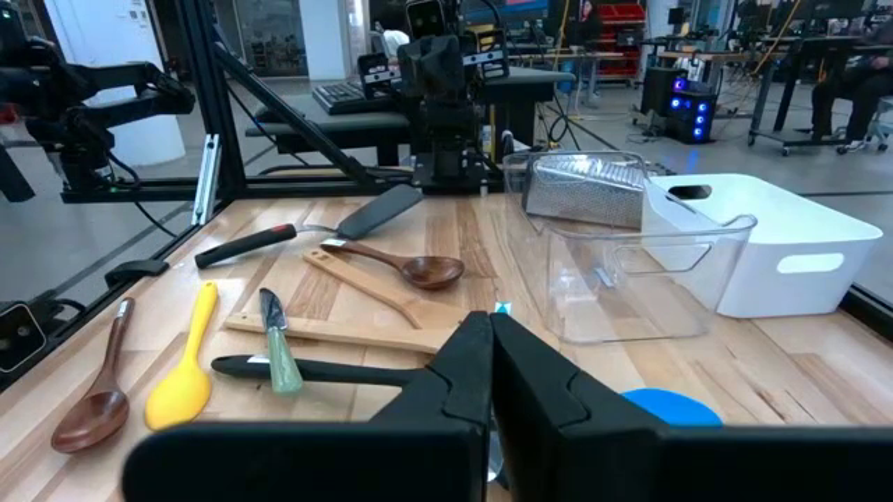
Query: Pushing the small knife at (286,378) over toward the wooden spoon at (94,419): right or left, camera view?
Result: Left
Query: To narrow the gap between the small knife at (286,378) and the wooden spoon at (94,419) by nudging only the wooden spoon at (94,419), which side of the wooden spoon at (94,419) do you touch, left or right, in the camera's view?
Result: Left
